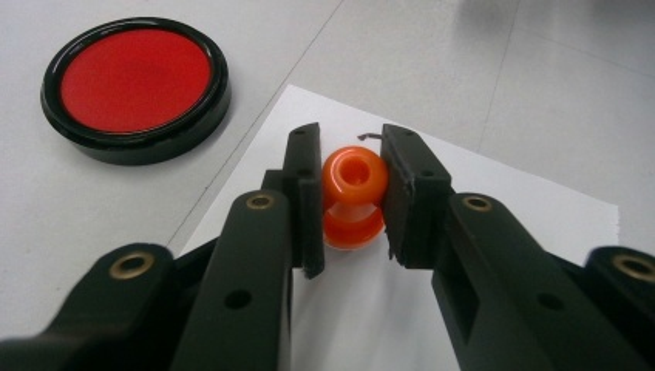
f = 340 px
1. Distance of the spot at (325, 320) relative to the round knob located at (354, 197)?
4.4 cm.
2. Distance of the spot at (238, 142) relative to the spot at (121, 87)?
4.9 cm.
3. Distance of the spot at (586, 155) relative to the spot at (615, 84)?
5.8 cm.
